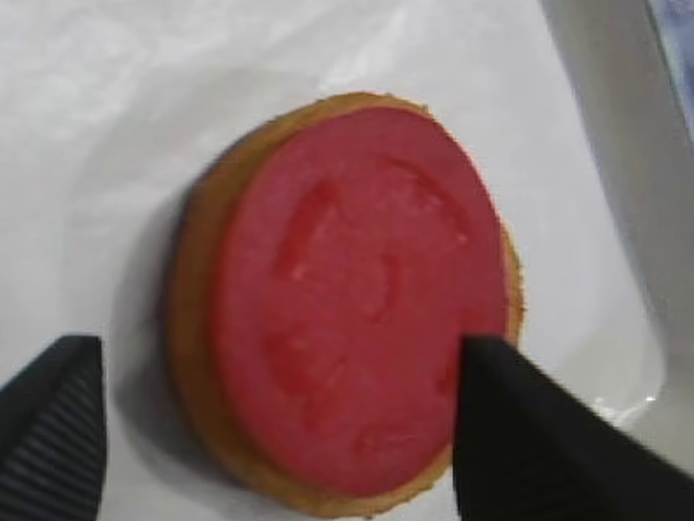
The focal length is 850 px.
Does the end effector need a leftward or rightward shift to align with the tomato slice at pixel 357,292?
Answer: right
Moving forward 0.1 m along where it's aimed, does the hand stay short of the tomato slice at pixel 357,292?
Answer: no
